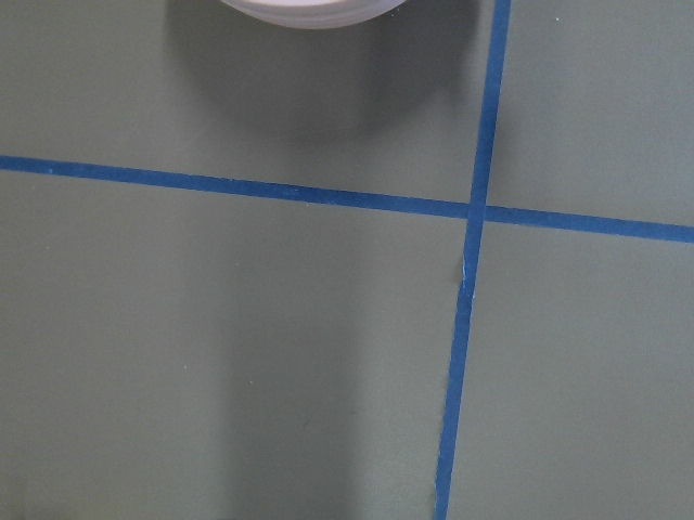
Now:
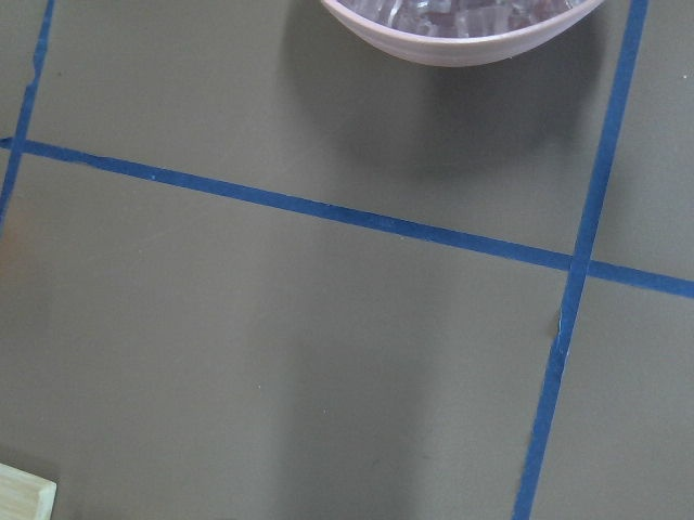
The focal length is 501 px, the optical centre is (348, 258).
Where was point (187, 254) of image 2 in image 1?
[96, 244]
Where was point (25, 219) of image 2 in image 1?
out of view
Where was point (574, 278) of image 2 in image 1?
[472, 225]
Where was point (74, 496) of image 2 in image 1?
[16, 499]
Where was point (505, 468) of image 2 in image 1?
[428, 411]
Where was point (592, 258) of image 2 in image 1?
[487, 203]
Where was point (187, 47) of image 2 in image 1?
[67, 33]
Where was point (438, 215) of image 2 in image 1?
[339, 178]
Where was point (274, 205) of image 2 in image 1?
[178, 185]
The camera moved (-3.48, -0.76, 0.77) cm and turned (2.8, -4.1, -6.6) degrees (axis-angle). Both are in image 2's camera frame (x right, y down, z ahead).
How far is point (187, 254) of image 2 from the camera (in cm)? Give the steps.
Match in image 1: (96, 244)
Lens distortion: small
With the camera's turn undone = (96, 244) rotated by (-2.8, 4.1, 6.6) degrees = (141, 243)
Parallax in x = 141 - 187 = -46 px
Pixels from centre = 141 - 348 = -207 px
Depth = (focal length * move right - pixels from centre * move ahead) / parallax = (501 * (-3.48) - (-207) * 0.77) / (-46) = (-1743.48 - (-159.39)) / (-46) = -1584.09 / (-46) = 34.4 cm
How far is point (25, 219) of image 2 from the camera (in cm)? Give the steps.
Match in image 1: out of view, so can't triangulate
Depth: about 36.8 cm
